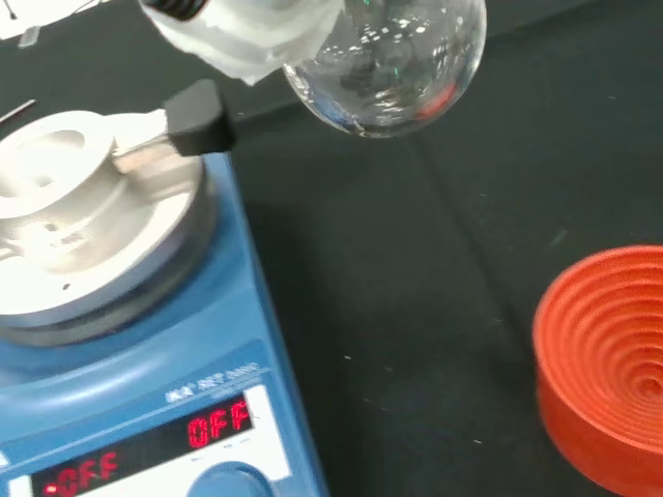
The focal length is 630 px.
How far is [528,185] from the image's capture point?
392 mm

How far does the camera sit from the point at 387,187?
42.1 centimetres

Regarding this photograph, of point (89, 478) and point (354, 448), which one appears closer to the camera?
point (89, 478)

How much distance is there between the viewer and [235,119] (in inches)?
20.39

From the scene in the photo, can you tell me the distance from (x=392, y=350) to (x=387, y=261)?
6.2 centimetres

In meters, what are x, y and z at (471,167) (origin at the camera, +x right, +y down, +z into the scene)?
(0.090, -0.054, 0.414)

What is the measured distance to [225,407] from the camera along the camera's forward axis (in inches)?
10.95

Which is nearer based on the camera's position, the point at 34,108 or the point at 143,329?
the point at 143,329

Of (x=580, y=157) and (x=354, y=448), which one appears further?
(x=580, y=157)

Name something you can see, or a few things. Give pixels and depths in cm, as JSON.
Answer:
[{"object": "red stand", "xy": [606, 362], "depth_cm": 28.1}]

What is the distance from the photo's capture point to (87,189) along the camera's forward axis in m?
0.299

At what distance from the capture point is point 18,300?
29.5cm

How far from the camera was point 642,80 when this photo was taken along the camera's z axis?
0.430 metres

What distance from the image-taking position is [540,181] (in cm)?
39.2

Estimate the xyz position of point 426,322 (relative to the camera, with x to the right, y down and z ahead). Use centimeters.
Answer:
(5.0, 4.0, 34.4)

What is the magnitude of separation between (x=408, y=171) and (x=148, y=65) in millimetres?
321

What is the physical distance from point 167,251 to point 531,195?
219mm

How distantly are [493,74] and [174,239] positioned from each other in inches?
11.36
